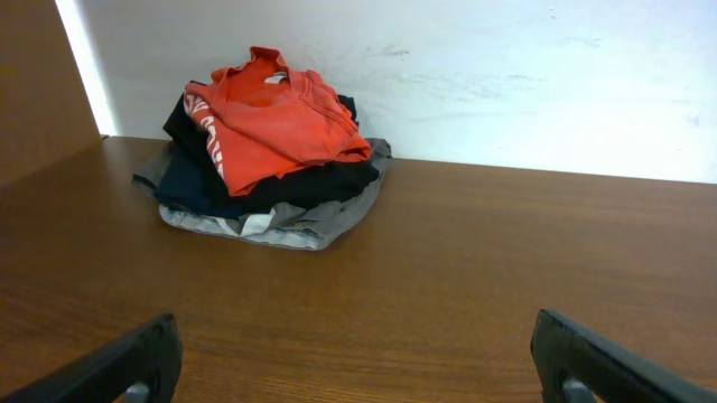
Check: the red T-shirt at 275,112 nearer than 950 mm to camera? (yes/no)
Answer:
yes
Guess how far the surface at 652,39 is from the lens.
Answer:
495 mm
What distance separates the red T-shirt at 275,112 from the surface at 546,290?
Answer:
337 mm
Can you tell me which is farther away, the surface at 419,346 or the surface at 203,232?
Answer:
the surface at 203,232
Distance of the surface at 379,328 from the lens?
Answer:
310 mm
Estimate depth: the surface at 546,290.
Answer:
356 mm
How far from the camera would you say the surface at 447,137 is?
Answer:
602 mm
